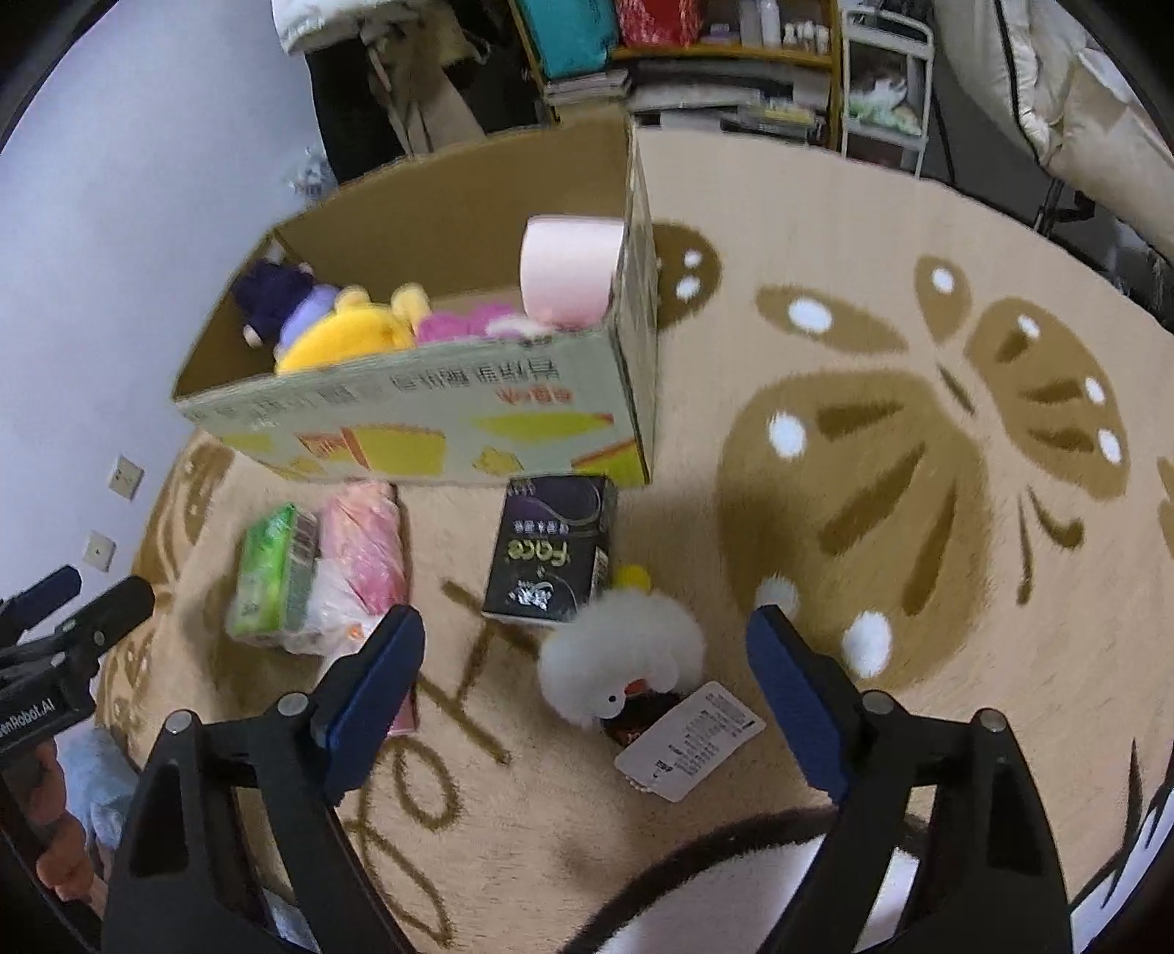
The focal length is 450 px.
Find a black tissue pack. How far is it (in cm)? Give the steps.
Pixel: (555, 551)
Edges: (494, 545), (611, 554)
Apparent size = sqrt((611 - 494)^2 + (554 - 545)^2) = 117 px
Real size ≈ 4.9 cm
Distance = focal length * real size / apparent size = 450 * 4.9 / 117 = 18.8 cm
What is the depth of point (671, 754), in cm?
14.7
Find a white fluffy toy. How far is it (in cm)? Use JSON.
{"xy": [624, 668], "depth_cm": 14.8}
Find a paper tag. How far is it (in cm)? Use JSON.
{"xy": [690, 738], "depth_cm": 14.8}
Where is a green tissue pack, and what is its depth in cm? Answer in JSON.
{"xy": [268, 569], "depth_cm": 19.7}
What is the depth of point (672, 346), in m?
0.232
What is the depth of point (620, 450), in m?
0.174
